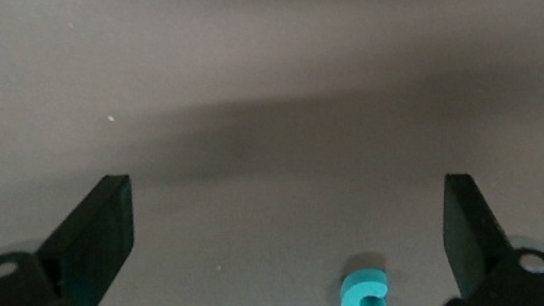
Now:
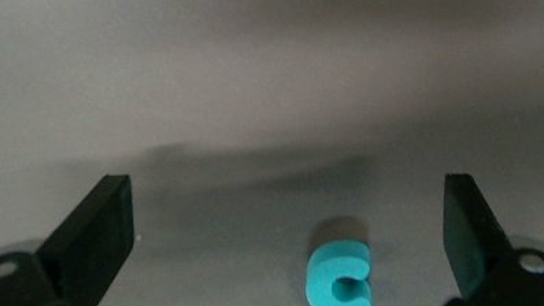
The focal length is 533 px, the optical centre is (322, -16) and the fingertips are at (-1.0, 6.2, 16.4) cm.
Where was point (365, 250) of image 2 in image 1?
[384, 276]
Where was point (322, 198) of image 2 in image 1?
[354, 239]
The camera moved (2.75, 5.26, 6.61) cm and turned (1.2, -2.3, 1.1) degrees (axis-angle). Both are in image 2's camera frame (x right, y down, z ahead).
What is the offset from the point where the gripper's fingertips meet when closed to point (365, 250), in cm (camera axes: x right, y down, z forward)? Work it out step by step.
Same point in image 1: (384, 276)
Lens distortion: small
Corrected for the turn = (384, 276) rotated by (-1.2, 2.3, -1.1) degrees = (412, 291)
Shift in x = 412 - 365 = 47 px
Pixels from centre = 412 - 322 = 90 px
Depth = (focal length * move right - pixels from centre * move ahead) / shift = (533 * 2.75 - 90 * 6.61) / 47 = (1465.75 - 594.9) / 47 = 870.85 / 47 = 18.5 cm
Right of the camera = (x - centre x) * depth / focal length = (365 - 322) * 18.5 / 533 = 1.5 cm
Down from the camera = (y - centre y) * depth / focal length = (250 - (-16)) * 18.5 / 533 = 9.2 cm
Offset = (right, down, depth) - fingertips = (1.5, 9.2, 18.5) - (-1.0, 6.2, 16.4) = (2.5, 3.0, 2.1) cm
Between the fingers? no
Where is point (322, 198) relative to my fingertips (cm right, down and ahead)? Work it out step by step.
Same point in image 1: (354, 239)
Lens distortion: small
Corrected for the turn = (354, 239) rotated by (-1.2, 2.3, -1.1) degrees = (381, 253)
Shift in x = 381 - 322 = 59 px
Pixels from centre = 381 - 322 = 59 px
Depth = (focal length * move right - pixels from centre * move ahead) / shift = (533 * 2.75 - 59 * 6.61) / 59 = (1465.75 - 389.99) / 59 = 1075.76 / 59 = 18.2 cm
Right of the camera = (x - centre x) * depth / focal length = (322 - 322) * 18.2 / 533 = 0.0 cm
Down from the camera = (y - centre y) * depth / focal length = (198 - (-16)) * 18.2 / 533 = 7.3 cm
Offset = (right, down, depth) - fingertips = (0.0, 7.3, 18.2) - (-1.0, 6.2, 16.4) = (1.0, 1.1, 1.8) cm
Between the fingers? no
